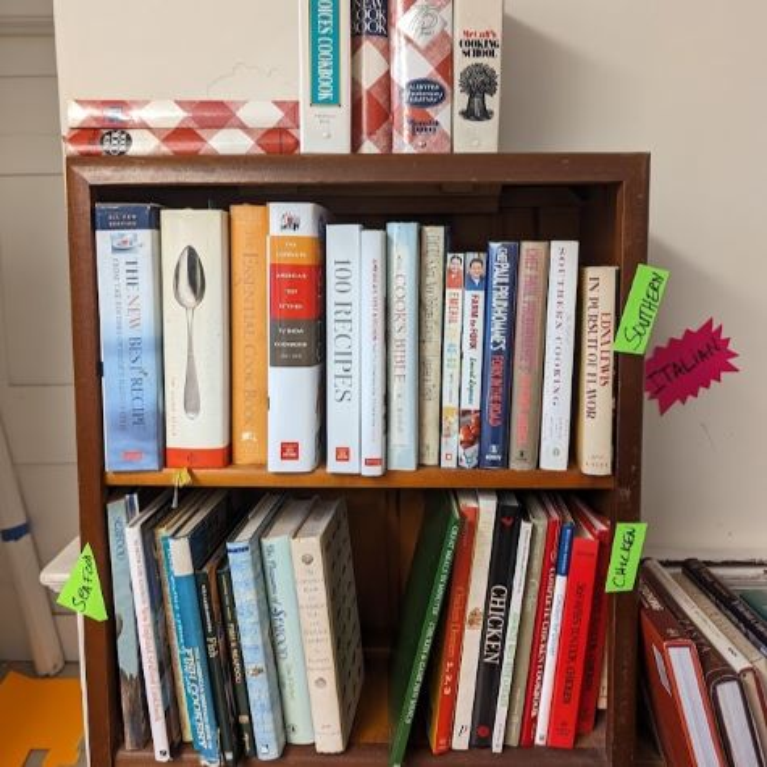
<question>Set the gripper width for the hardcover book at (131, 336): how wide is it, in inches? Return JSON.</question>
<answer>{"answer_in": 2.4}</answer>
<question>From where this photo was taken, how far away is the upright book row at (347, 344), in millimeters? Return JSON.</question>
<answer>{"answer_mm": 1123}</answer>
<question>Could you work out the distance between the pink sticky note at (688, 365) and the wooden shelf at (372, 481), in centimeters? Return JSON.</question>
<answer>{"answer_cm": 47.9}</answer>
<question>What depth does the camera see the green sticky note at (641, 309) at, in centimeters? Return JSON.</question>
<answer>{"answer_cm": 109.4}</answer>
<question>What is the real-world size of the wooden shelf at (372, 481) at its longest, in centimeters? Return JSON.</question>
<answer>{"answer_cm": 53.0}</answer>
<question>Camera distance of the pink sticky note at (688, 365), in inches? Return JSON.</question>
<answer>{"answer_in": 53.8}</answer>
